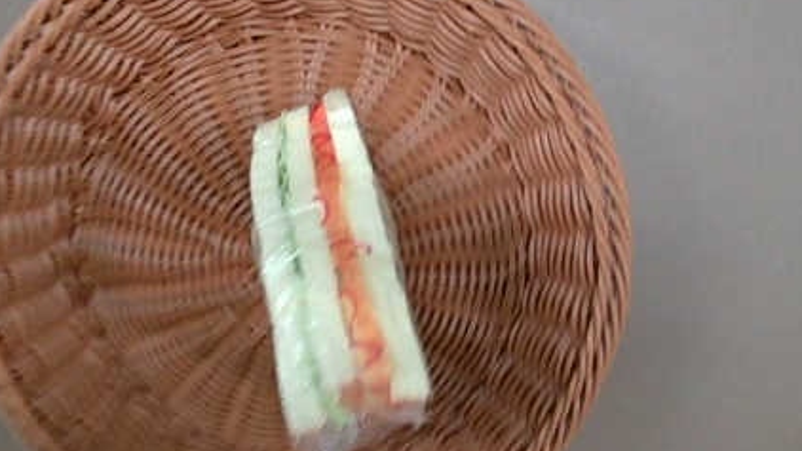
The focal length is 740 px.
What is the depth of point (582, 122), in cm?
29.4
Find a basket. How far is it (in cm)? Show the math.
Pixel: (29, 170)
Edges: (7, 36), (571, 435)
Span in pixels = sqrt((571 - 7)^2 + (435 - 36)^2) = 691 px
Physical span ≈ 28.8 cm
Distance from the camera = focal length * physical span / span in pixels = 740 * 28.8 / 691 = 30.8 cm
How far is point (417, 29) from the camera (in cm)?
31.5
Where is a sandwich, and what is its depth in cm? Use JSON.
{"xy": [333, 284], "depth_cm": 26.8}
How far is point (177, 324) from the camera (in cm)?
35.6
